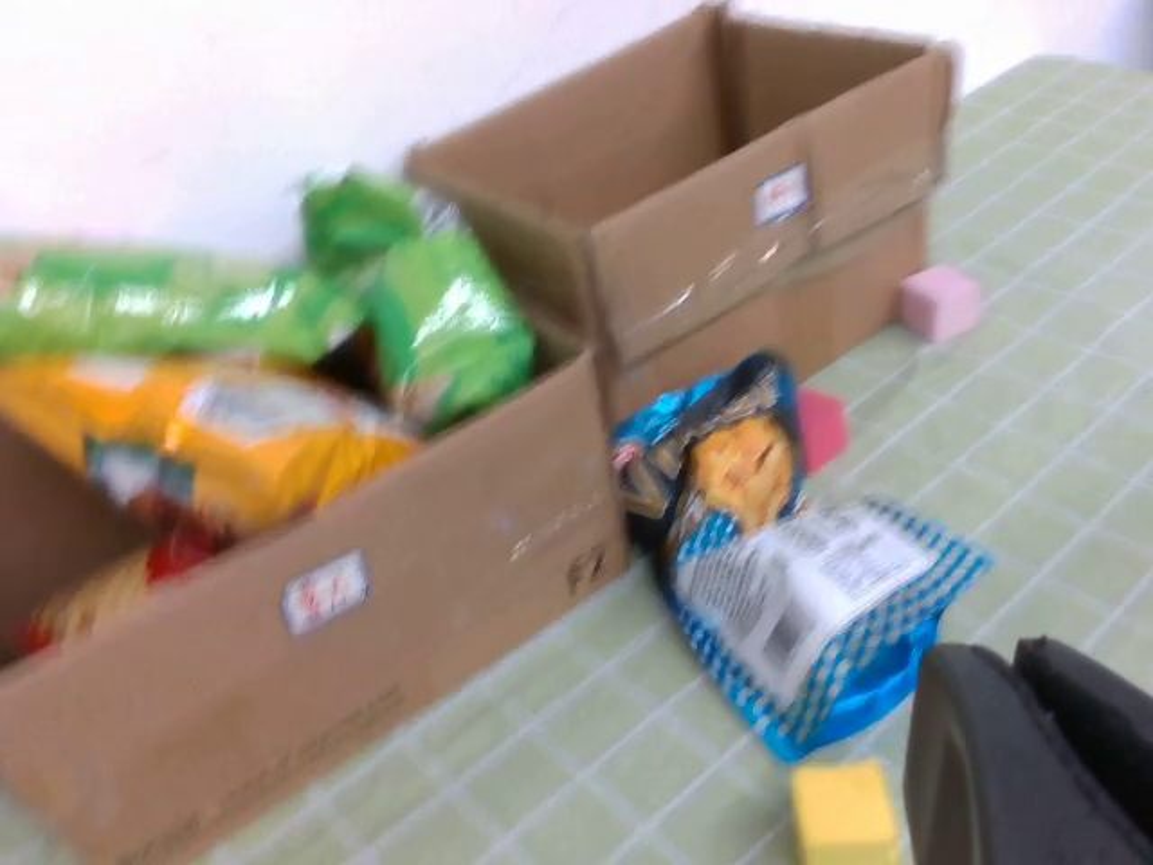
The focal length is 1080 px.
Using a camera frame where z increases straight out from the lens, is the z value of the snack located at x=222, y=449 larger than that of the pink cube located at x=939, y=296?

No

In a horizontally flipped print of this photo, which half, left or right, should you tell a friend to check for the snack?

Right

Placing a thin print of this photo face up on a lightbox and looking down, which side would the snack appear on: right or left?

Left

If the pink cube located at x=939, y=296 and the snack were lined up directly in front of the lens without changing how far each is from it, which would stay fully visible, the snack or the pink cube located at x=939, y=296?

The snack

